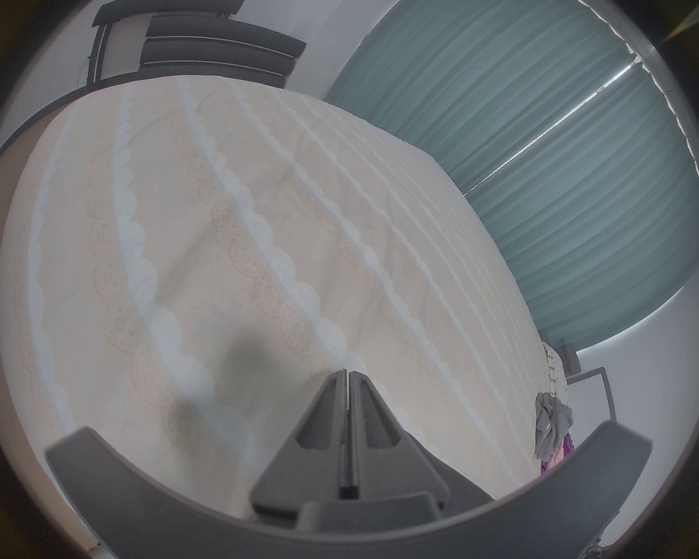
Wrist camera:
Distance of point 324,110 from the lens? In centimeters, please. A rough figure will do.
32 cm

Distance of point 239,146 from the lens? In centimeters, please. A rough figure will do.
14 cm

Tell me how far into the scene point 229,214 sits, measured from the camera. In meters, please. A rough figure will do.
0.11 m

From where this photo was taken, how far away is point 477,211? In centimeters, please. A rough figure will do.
119 cm

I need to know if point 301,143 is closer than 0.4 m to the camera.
Yes

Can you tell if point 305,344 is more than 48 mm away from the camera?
Yes

